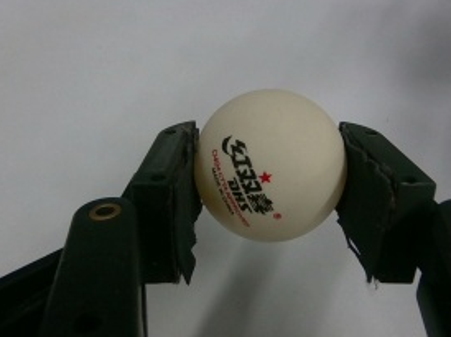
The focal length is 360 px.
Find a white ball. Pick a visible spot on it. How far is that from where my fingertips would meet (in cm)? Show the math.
Where the fingertips would meet: pixel (264, 164), depth ≈ 11.4 cm
White ball: pixel (270, 150), depth ≈ 6.6 cm
Ahead = object depth - fingertip depth = 6.6 - 11.4 = -4.8 cm
Right of the fingertips ≈ -0.3 cm
Down from the fingertips ≈ -0.6 cm
Straight-line distance = √(ahead² + right² + down²) = √((-4.8)² + (-0.3)² + (-0.6)²) = 4.8 cm
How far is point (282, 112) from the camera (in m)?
0.070
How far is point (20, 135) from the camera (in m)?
0.164
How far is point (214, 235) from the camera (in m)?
0.143
